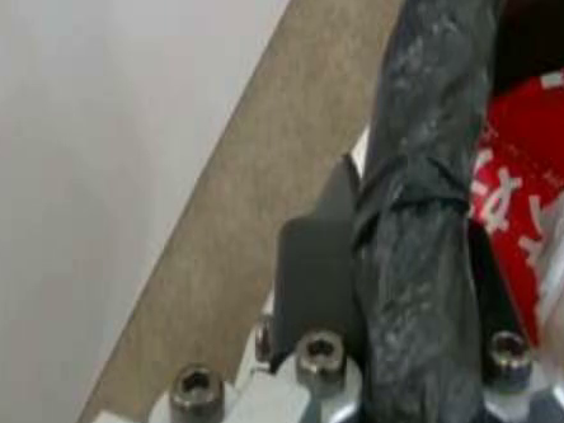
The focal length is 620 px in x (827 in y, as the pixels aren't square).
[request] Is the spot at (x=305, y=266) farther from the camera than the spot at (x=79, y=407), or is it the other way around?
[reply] spot at (x=79, y=407)
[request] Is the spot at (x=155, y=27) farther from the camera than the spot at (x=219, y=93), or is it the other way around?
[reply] spot at (x=219, y=93)
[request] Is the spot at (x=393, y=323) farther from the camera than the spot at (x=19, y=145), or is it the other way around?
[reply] spot at (x=19, y=145)
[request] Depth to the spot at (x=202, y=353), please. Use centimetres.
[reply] 54.6
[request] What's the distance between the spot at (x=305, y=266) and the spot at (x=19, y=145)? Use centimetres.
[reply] 28.4
